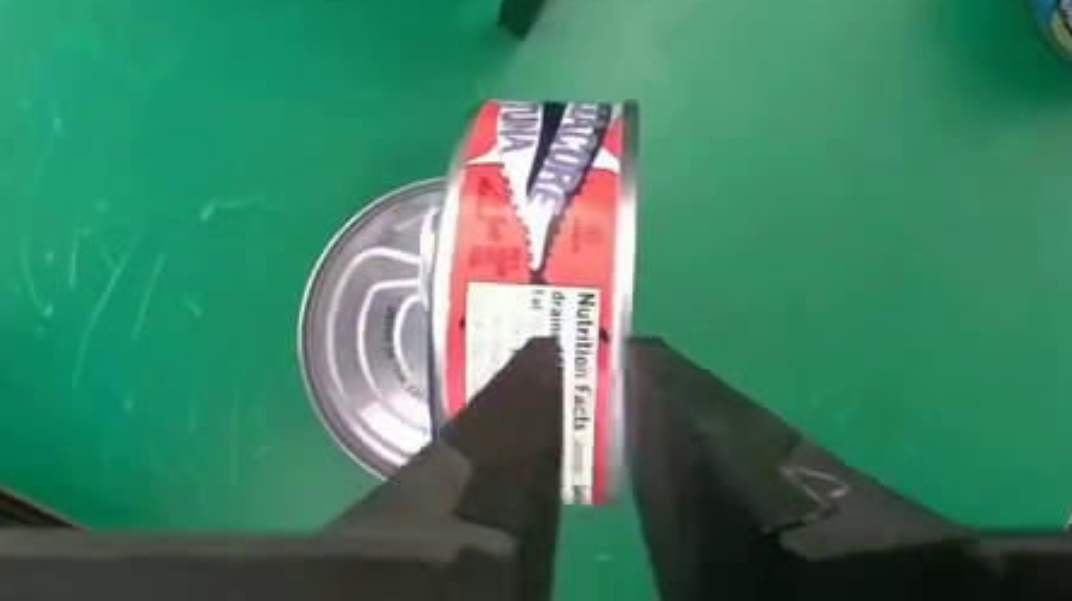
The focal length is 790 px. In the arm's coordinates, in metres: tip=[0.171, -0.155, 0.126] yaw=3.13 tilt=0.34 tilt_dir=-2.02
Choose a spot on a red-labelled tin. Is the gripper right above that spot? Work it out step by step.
Red-labelled tin: at (554, 276)
Going straight down, the gripper lands at: (573, 347)
Gap right in the picture ≈ -0.002 m
Gap up in the picture ≈ 0.012 m
Picture right, in the arm's axes = (cos(yaw), sin(yaw)) = (cos(3.13), sin(3.13)) = (-1.000, 0.012)
Picture up, in the arm's axes = (-sin(yaw), cos(yaw)) = (-0.012, -1.000)
Move = gap right × picture right + gap up × picture up = -0.002 × (-1.000, 0.012) + 0.012 × (-0.012, -1.000) = (0.002, -0.012) m
Target = tip + move = (0.171, -0.155) + (0.002, -0.012) = (0.173, -0.167) m
Distance to move = √(0.002² + (-0.012)²) = 0.012 m
Lined up (within 0.02 m)? 0.012 < 0.02, so yes
